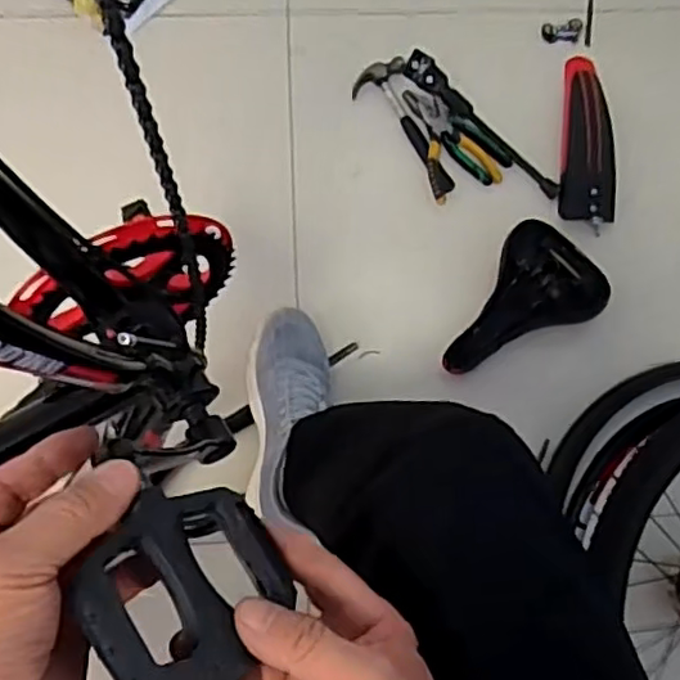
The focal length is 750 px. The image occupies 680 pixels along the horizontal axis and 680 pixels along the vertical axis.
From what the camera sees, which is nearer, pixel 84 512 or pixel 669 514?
pixel 84 512

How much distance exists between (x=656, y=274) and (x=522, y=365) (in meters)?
0.209

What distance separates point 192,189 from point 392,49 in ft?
1.176

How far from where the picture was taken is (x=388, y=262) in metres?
1.036

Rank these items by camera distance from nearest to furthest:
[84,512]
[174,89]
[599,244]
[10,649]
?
[10,649] → [84,512] → [599,244] → [174,89]

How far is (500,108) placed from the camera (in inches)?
43.76

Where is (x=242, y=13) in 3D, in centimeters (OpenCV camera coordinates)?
(-14.3, -48.4, 117.6)

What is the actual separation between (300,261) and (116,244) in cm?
59.3

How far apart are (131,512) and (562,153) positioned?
0.900m

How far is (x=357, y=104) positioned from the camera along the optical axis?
1.114m

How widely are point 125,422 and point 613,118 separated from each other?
0.832 meters

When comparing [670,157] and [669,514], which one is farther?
[670,157]

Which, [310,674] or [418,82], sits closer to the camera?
[310,674]

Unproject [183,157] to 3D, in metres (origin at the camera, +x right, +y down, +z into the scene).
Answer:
(-0.223, -0.259, 1.121)

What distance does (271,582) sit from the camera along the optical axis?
1.137 ft

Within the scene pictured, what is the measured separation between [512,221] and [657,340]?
25.0 cm

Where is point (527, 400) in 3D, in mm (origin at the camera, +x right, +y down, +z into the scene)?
(250, 80, 982)

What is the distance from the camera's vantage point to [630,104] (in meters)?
1.111

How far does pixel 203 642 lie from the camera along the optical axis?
0.325 m

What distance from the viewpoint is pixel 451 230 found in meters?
1.048

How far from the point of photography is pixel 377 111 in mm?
1103

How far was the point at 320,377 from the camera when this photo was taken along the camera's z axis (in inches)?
35.77

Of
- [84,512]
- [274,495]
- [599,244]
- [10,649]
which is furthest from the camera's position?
[599,244]
